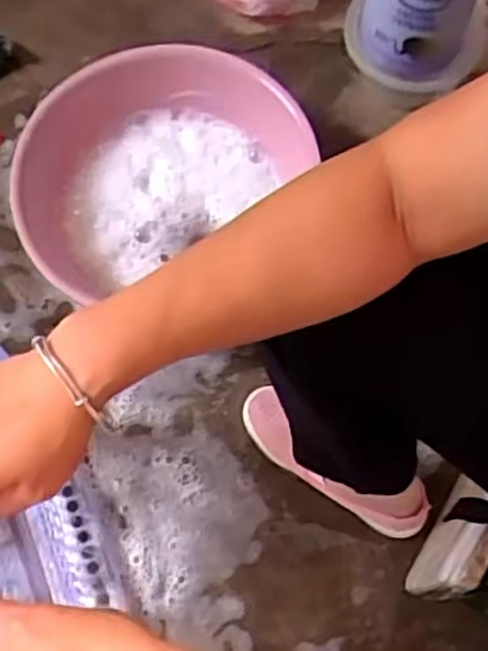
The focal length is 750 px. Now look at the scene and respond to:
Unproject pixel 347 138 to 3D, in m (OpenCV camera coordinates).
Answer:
(0.142, -0.254, 1.063)

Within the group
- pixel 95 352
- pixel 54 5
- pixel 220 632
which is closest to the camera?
pixel 95 352

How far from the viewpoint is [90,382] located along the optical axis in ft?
1.253

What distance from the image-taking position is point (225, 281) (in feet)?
1.303

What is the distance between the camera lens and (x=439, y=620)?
2.646ft

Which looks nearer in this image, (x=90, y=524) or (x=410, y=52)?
(x=90, y=524)

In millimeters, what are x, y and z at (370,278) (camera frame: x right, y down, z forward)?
(71, -26, 428)

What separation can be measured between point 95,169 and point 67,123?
0.200 ft

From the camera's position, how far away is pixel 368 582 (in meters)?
0.823

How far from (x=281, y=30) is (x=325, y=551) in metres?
0.717

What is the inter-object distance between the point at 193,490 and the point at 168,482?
31mm

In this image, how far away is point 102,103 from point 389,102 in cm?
37.8

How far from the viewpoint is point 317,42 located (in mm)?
1099

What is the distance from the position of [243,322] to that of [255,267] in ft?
0.105

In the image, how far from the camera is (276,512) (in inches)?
33.78

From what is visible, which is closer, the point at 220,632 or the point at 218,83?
the point at 220,632

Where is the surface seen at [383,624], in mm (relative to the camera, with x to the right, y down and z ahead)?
(155, 331, 804)

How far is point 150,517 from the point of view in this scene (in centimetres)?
85.6

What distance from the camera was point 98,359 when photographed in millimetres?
385

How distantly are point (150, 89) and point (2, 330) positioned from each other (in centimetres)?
35.3

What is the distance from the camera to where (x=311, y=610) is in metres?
0.816

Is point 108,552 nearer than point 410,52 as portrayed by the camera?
Yes

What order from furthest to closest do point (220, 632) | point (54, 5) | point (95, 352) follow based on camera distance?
point (54, 5) → point (220, 632) → point (95, 352)
